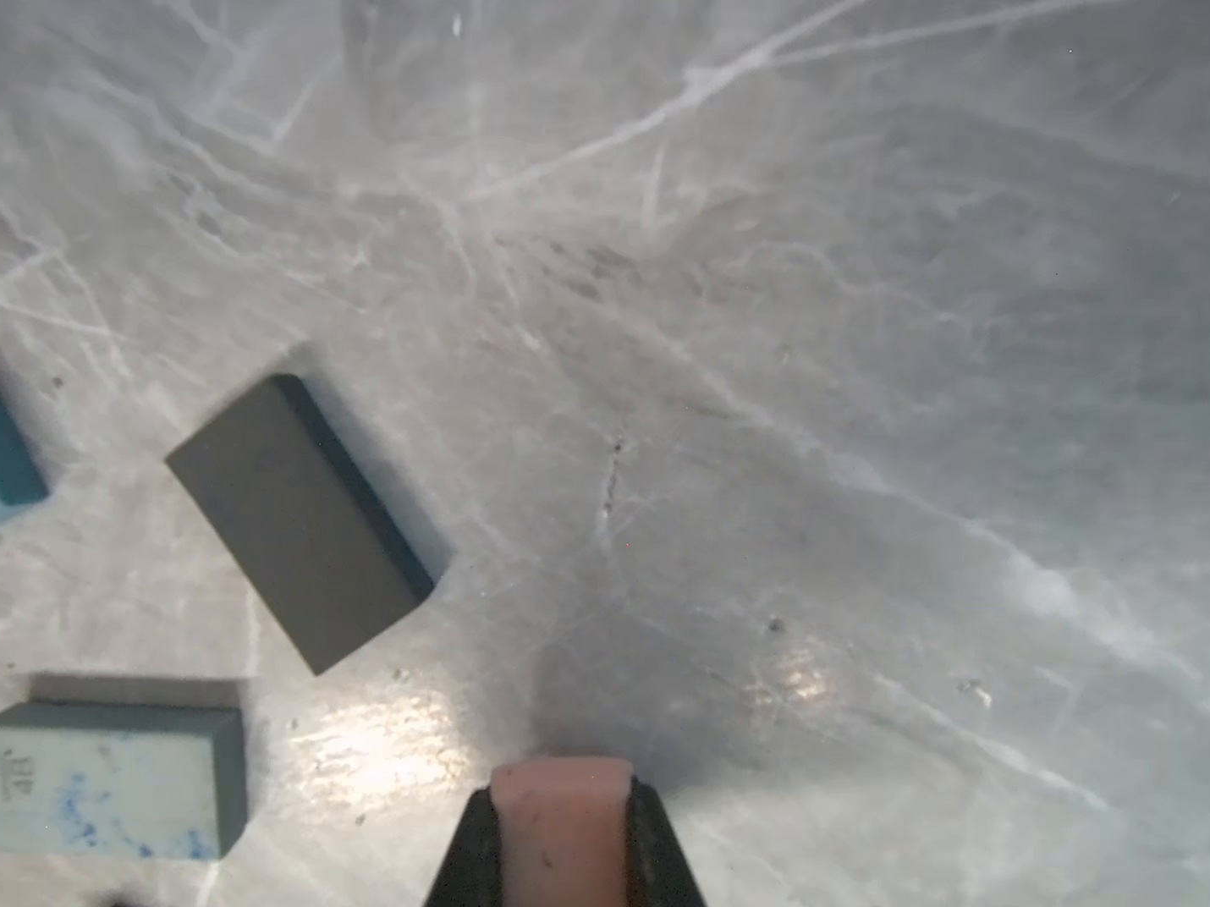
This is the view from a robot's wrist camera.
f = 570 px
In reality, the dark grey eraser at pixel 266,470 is 1.0 inches wide.
